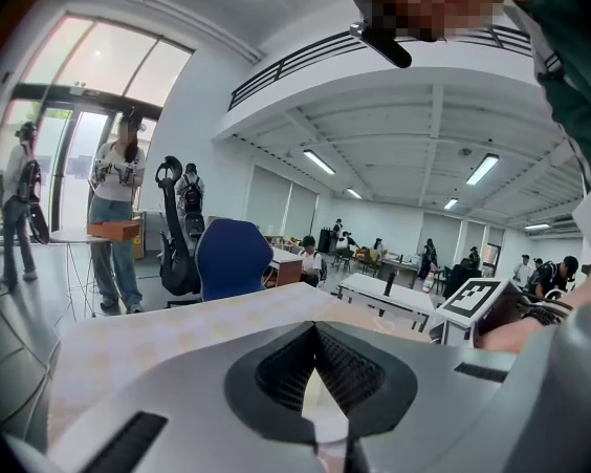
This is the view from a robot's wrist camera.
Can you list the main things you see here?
There is a gripper, a checked cloth, a blue chair, white tables, a black-and-white marker, glass doors and several people.
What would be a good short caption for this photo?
Gripper view of a busy, bright workspace
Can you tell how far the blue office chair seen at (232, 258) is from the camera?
86.1 cm
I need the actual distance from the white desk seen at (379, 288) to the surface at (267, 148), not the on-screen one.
393.8 cm
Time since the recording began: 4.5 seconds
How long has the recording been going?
The recording has been going for 4.5 seconds.
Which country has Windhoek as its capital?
Windhoek is the capital of Namibia.
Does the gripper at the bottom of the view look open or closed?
Partly open
